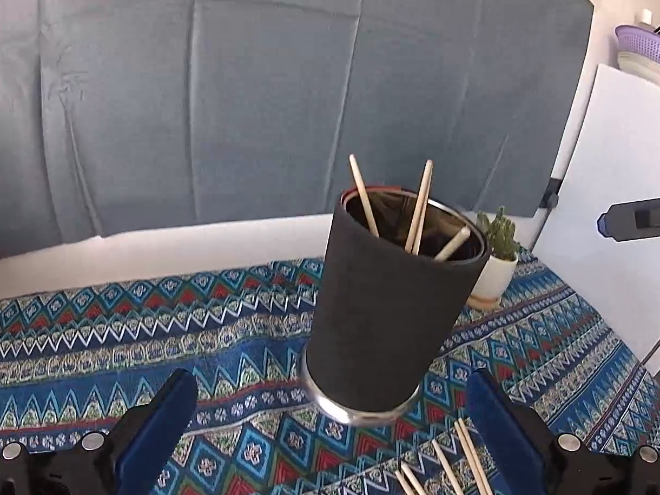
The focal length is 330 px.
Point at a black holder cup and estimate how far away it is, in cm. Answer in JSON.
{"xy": [389, 305], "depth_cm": 19.2}
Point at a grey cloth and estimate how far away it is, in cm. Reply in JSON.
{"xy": [163, 76], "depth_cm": 30.2}
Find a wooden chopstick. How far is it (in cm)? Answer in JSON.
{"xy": [410, 493], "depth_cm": 21.3}
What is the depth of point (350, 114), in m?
0.427
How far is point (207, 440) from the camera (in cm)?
22.6
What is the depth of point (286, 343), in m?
0.322
